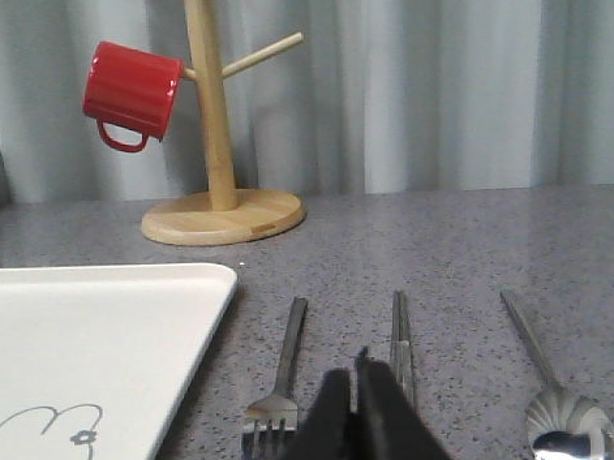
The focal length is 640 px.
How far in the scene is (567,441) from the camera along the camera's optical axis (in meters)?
0.266

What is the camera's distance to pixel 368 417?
9.2 centimetres

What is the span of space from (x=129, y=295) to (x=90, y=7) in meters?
0.349

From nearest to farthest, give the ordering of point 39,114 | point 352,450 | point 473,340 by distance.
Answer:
point 352,450 → point 473,340 → point 39,114

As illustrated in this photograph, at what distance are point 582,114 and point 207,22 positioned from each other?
1.248 ft

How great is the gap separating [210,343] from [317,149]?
0.346 m

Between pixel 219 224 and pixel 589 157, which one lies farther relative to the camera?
pixel 589 157

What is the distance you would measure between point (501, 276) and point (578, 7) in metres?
0.327

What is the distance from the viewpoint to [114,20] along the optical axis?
0.653 meters

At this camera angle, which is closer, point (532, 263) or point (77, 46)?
point (532, 263)

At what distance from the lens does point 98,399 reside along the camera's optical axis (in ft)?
1.093

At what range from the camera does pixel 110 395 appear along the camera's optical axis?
1.099 ft

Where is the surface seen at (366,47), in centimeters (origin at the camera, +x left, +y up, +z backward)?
(-5.9, 18.0, -63.4)

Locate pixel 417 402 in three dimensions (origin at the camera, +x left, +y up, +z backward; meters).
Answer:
(-0.054, -0.084, -0.309)

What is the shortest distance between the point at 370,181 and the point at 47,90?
35.2 centimetres

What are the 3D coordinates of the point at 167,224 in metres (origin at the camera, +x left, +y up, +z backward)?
(0.122, 0.004, -0.573)

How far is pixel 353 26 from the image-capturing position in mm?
636

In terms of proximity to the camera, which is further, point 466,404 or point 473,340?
point 473,340

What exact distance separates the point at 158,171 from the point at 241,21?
18.1cm

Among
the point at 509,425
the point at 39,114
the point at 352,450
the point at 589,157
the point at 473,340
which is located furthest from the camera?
the point at 39,114

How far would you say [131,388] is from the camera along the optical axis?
33.9cm

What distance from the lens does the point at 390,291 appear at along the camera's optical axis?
0.438 metres

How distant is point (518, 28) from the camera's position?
2.022ft
